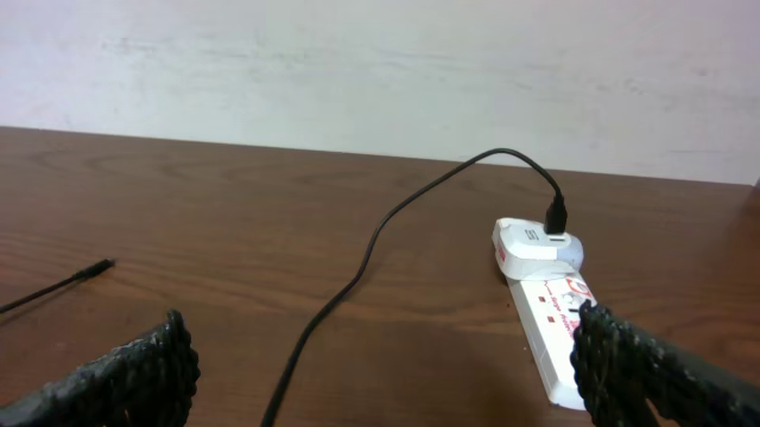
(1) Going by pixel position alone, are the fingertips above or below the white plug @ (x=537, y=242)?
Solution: below
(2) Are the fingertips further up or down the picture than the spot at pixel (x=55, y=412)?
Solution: up
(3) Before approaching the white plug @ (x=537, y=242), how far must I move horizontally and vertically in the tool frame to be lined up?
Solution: right 0.136 m; down 0.090 m
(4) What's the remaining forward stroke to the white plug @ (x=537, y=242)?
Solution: 0.219 m
